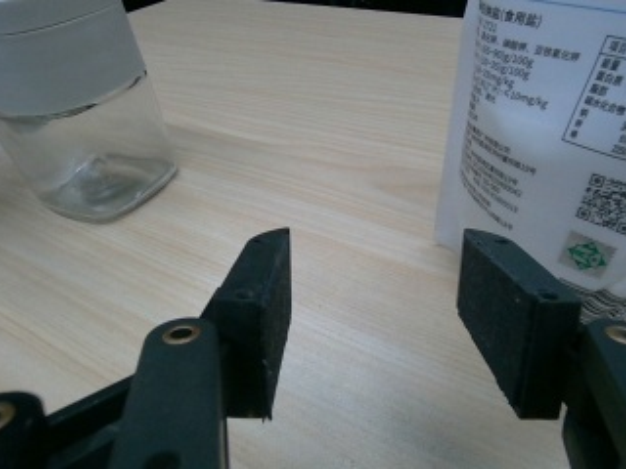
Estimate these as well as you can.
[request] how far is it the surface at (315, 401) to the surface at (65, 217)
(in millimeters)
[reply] 190
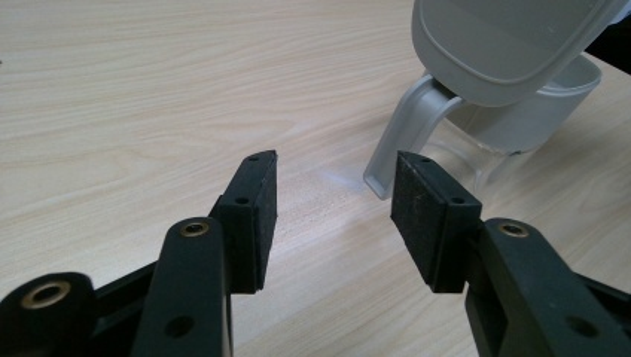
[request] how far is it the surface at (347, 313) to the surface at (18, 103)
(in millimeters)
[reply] 265
